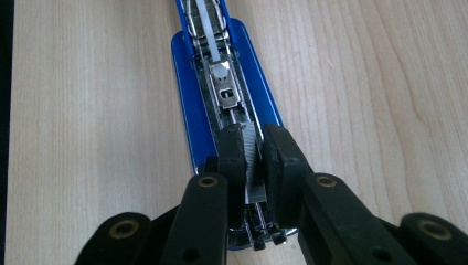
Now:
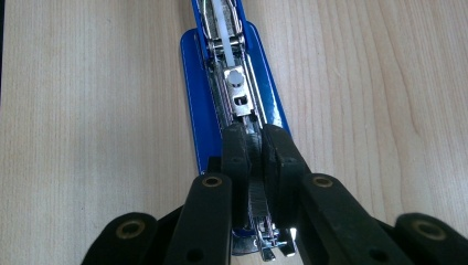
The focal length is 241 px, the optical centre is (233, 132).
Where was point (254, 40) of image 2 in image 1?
[240, 35]
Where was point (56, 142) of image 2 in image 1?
[60, 147]
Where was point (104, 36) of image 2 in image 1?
[101, 46]
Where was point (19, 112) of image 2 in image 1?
[26, 120]
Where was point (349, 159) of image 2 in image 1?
[347, 150]
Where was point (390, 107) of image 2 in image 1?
[388, 95]
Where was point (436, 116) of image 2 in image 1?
[440, 101]
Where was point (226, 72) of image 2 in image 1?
[212, 67]
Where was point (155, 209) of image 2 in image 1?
[152, 208]
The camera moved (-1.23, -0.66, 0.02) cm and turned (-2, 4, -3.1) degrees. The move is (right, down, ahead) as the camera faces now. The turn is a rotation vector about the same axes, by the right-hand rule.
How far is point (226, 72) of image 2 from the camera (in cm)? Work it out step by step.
Match in image 1: (212, 67)
Lens distortion: small
Without the rotation = (212, 67) rotated by (2, -4, 3.1) degrees = (198, 56)
Disparity in x = 198 − 226 = -28 px
Pixels from centre = 198 − 233 = -35 px
Depth = (focal length × move right − pixels from centre × move ahead) ÷ disparity = (241 × (-1.23) − (-35) × 0.02) ÷ (-28) = (-296.43 − (-0.7)) ÷ (-28) = -295.73 ÷ (-28) = 10.6 cm
